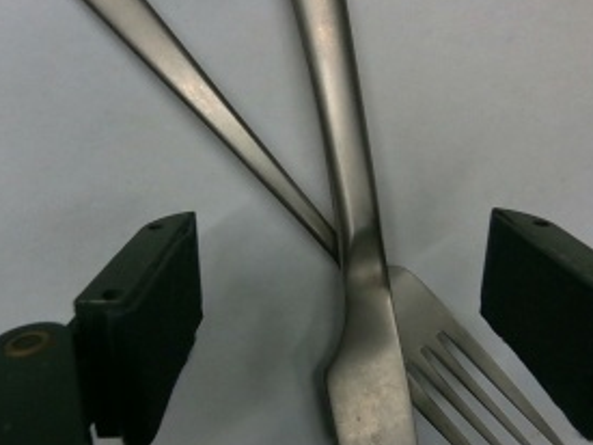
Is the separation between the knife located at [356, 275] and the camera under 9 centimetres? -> nope
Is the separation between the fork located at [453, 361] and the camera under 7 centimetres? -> nope
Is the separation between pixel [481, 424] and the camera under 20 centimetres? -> yep
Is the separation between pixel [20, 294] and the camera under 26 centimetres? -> yep
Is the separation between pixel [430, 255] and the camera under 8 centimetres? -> nope
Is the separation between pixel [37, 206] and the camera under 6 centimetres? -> nope
